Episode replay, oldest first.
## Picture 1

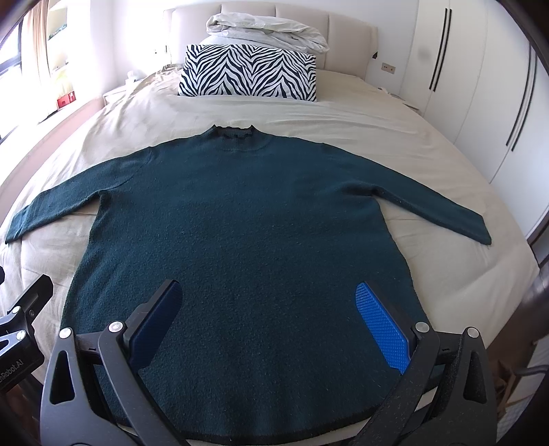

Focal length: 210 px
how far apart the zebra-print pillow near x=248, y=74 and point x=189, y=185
67 cm
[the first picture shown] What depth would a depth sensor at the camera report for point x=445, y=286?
24 cm
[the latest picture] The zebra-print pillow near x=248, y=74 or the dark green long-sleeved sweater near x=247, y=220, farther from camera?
The zebra-print pillow
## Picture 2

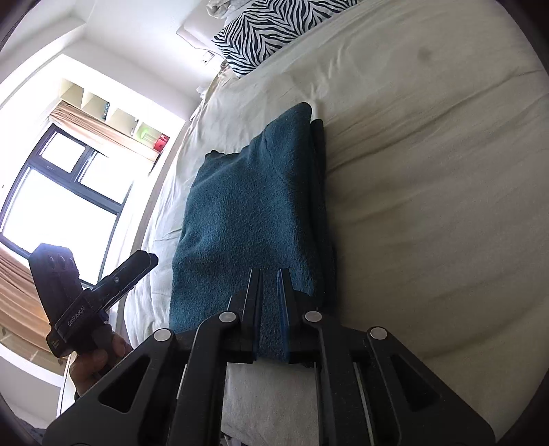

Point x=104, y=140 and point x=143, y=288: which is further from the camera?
Point x=104, y=140
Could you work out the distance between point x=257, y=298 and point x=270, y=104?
39 cm
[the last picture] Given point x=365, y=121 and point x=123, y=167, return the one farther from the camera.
Point x=123, y=167
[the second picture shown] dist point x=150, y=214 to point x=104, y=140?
154 cm
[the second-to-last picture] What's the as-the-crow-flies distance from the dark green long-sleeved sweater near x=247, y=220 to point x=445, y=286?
34 cm
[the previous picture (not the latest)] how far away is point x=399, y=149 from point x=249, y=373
66 cm
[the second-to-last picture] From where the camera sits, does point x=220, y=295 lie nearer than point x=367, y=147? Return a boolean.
True
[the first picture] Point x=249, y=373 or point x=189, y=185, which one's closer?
Point x=249, y=373
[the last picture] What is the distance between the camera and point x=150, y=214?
138 cm
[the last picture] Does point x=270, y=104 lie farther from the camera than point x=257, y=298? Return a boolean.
True
